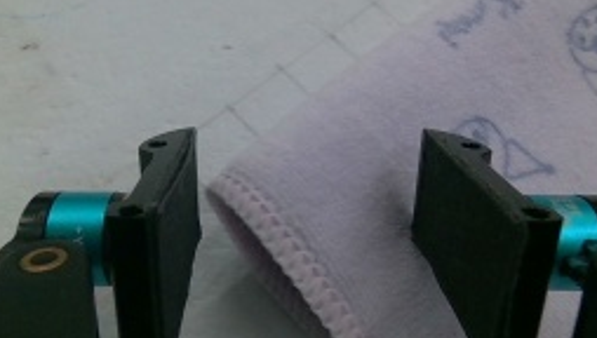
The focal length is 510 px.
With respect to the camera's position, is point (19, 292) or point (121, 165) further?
point (121, 165)

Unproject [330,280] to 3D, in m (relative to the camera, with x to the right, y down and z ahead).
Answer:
(0.005, 0.019, 0.089)

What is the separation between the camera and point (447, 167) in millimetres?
89

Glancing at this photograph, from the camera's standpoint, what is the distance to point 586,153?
0.123m

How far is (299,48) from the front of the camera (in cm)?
14.8

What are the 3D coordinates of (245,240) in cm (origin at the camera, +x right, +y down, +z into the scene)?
(-1.0, 1.3, 9.4)

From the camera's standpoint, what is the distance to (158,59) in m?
0.141

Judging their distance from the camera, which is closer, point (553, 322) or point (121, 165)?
point (553, 322)

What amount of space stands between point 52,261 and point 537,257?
0.064m

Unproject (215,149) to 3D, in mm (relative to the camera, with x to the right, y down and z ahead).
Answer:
(-22, -5, 131)

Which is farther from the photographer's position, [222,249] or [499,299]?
[222,249]

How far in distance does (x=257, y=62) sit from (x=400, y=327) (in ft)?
0.274

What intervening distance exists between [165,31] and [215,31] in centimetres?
1.4

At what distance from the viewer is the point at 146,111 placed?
134mm

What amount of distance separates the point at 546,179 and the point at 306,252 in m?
0.062

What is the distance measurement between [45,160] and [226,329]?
0.062m

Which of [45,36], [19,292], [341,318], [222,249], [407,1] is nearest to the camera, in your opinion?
[19,292]

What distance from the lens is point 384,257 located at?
9.7 centimetres

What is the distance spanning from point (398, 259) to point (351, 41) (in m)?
0.077

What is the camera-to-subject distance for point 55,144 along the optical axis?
12.6cm

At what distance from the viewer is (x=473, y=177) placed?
0.270 feet

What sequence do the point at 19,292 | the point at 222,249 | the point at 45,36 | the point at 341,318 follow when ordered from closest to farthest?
the point at 19,292 < the point at 341,318 < the point at 222,249 < the point at 45,36

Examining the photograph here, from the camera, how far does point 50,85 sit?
13.4 centimetres
